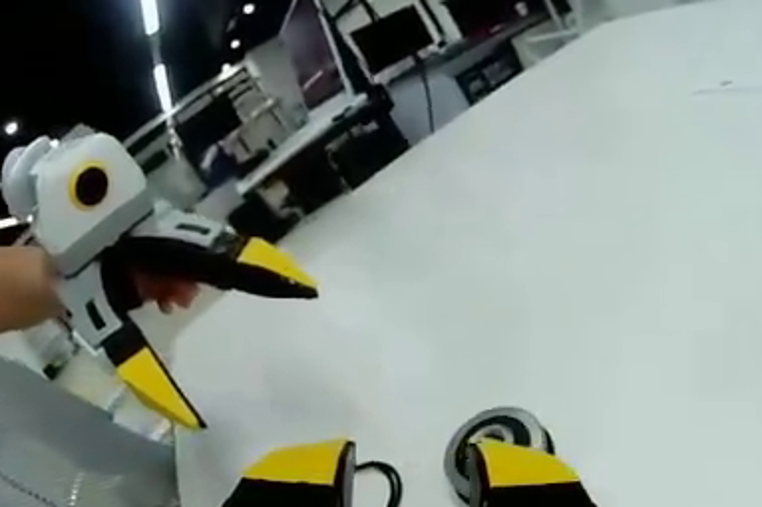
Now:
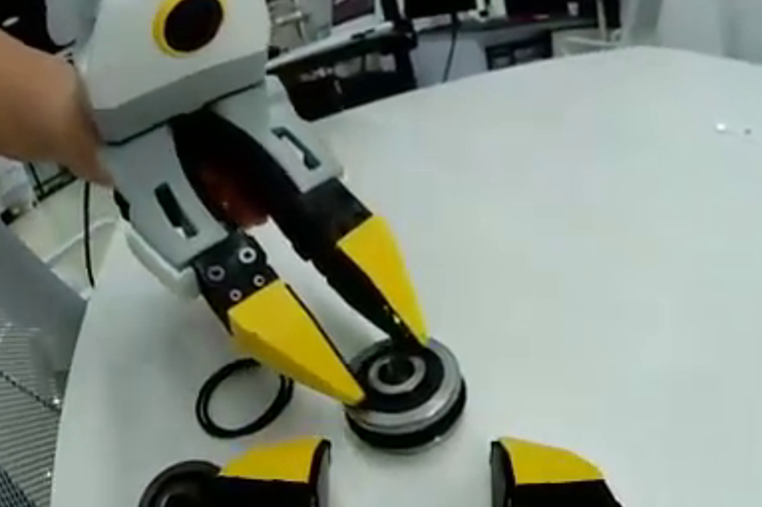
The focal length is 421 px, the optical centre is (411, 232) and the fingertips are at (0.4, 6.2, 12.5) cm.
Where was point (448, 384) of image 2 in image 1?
[536, 440]
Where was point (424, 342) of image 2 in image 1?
[505, 413]
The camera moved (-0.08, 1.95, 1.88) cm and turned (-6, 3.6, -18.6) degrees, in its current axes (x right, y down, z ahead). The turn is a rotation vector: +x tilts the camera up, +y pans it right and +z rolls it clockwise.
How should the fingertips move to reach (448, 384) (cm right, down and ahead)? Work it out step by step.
Match in image 1: (536, 440)
Lens distortion: too large to triangulate
Estimated depth ≈ 13.1 cm
Right of the camera ≈ 1.2 cm
Down from the camera ≈ 5.0 cm
Offset = (right, down, depth) − fingertips = (1.2, 5.0, 13.1) − (0.4, 6.2, 12.5) = (0.8, -1.2, 0.6) cm
Would closing now pinch that exact spot? maybe
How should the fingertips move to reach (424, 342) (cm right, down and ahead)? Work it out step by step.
Match in image 1: (505, 413)
Lens distortion: too large to triangulate
Estimated depth ≈ 14.3 cm
Right of the camera ≈ 0.5 cm
Down from the camera ≈ 3.9 cm
Offset = (right, down, depth) − fingertips = (0.5, 3.9, 14.3) − (0.4, 6.2, 12.5) = (0.1, -2.3, 1.8) cm
Would closing now pinch that exact spot? no
